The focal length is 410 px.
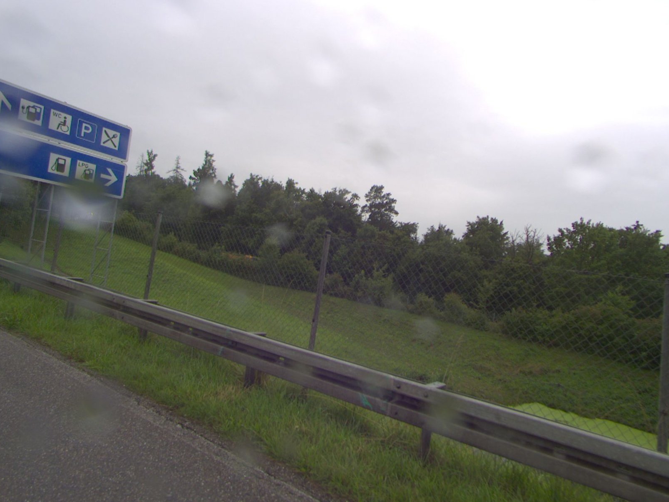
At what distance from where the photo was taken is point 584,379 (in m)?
31.0

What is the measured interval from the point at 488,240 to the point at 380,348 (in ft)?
116

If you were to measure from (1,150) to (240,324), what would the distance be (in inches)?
1013

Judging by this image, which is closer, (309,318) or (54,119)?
(54,119)

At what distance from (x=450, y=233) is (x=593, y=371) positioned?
43080 mm

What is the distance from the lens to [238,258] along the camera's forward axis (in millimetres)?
60142

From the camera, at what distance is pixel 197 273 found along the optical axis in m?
57.7

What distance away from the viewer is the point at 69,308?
6616 mm

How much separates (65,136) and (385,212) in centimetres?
6699

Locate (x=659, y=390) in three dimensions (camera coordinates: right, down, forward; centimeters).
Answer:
(2333, 961, 2857)

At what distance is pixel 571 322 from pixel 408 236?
37.5 m

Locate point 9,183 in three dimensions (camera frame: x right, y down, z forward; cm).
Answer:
(-2118, -423, 2783)

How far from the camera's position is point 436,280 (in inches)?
2392

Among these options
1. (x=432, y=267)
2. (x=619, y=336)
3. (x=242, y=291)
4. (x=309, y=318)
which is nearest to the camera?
(x=619, y=336)

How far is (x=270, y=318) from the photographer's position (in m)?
39.3

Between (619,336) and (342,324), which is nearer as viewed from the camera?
(619,336)

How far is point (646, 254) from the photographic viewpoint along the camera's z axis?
4640 cm

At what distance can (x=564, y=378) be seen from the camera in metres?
31.3

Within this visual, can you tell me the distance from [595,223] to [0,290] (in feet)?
202

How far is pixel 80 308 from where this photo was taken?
6.56 meters

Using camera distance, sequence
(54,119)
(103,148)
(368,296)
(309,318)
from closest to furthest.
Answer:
1. (54,119)
2. (103,148)
3. (309,318)
4. (368,296)

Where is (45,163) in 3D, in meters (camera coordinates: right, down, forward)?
(-9.13, -2.65, 13.47)

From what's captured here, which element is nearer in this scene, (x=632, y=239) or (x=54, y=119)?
(x=54, y=119)
